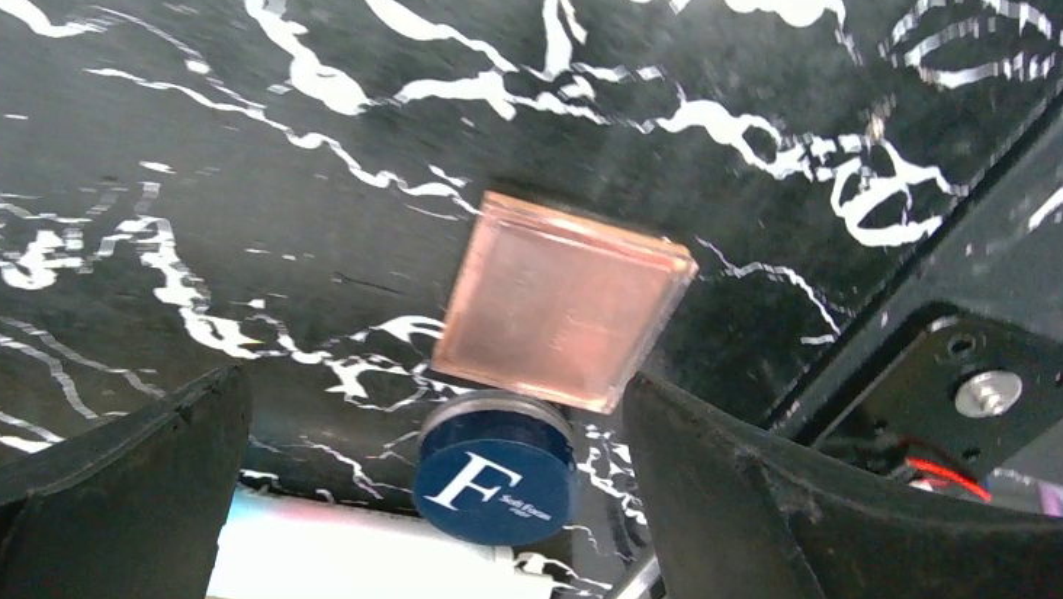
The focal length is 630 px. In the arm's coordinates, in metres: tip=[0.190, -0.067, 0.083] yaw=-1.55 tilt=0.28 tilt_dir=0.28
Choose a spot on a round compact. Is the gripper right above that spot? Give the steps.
Round compact: pixel (495, 464)
Going straight down, the gripper lands at: (452, 240)
Offset right in the image ≈ 0.018 m
Offset up in the image ≈ -0.076 m
Image right, in the arm's axes = (cos(yaw), sin(yaw)) = (cos(-1.55), sin(-1.55)) = (0.021, -1.000)
Image up, in the arm's axes = (-sin(yaw), cos(yaw)) = (1.000, 0.021)
Move = offset right × image right + offset up × image up = 0.018 × (0.021, -1.000) + (-0.076) × (1.000, 0.021) = (-0.076, -0.020) m
Target = tip + move = (0.190, -0.067) + (-0.076, -0.020) = (0.114, -0.087) m
Length of the move = √((-0.076)² + (-0.020)²) = 0.079 m
Lined up (within 0.02 m)? 0.079 ≥ 0.02, so no
